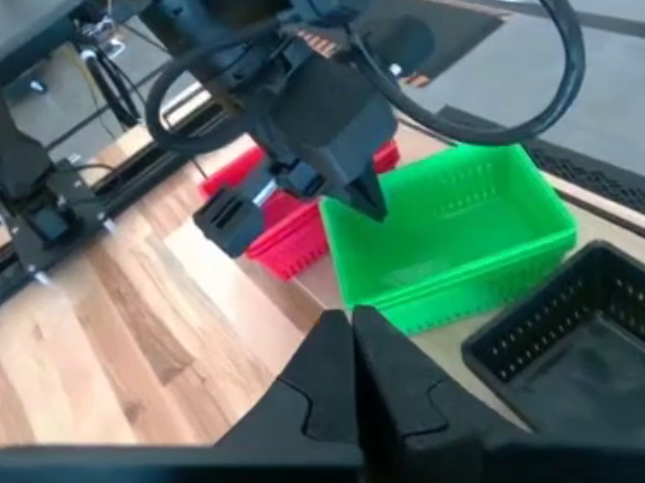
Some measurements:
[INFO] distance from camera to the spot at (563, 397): 0.360 m
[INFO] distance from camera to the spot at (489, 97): 1.988 m
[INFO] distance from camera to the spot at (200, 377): 0.520 m
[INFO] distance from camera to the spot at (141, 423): 0.505 m
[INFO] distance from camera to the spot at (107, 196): 0.747 m
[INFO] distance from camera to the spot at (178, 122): 0.811 m
